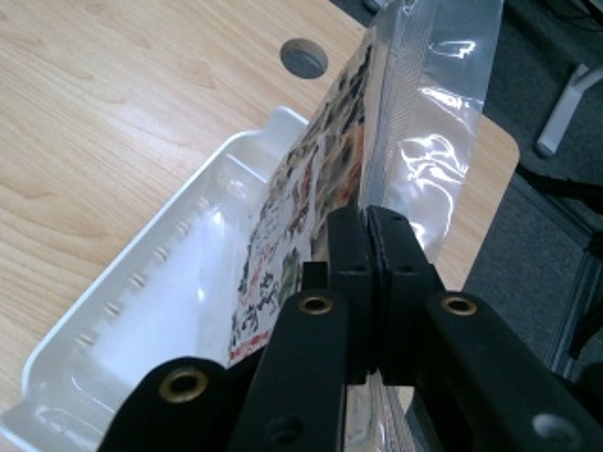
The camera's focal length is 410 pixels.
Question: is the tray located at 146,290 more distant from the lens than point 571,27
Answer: no

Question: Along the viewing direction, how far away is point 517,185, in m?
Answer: 1.159 metres

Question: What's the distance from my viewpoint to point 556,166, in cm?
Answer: 122.7 centimetres

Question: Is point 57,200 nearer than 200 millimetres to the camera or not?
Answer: no

